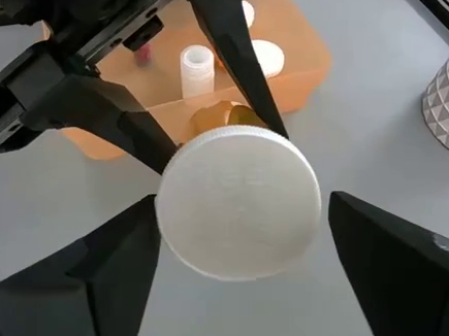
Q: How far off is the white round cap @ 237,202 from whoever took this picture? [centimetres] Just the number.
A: 9.0
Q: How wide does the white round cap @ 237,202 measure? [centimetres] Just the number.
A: 4.4
